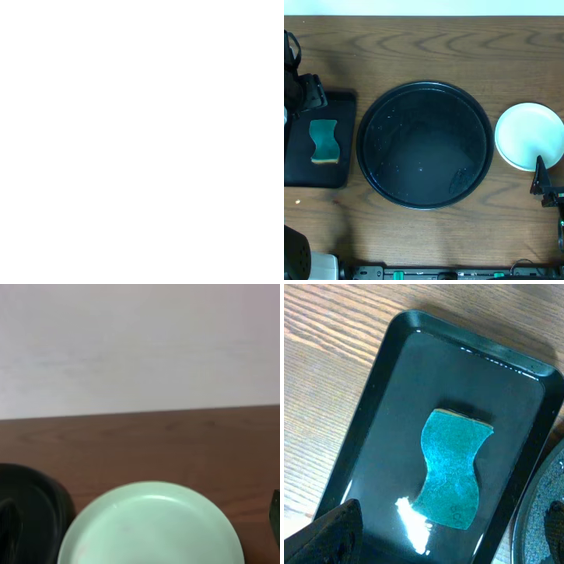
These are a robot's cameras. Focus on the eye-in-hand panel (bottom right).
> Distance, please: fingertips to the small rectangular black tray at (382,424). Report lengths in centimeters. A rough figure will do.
The gap is 22 centimeters.
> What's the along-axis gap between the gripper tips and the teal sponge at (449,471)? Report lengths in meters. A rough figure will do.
Still 0.15 meters.
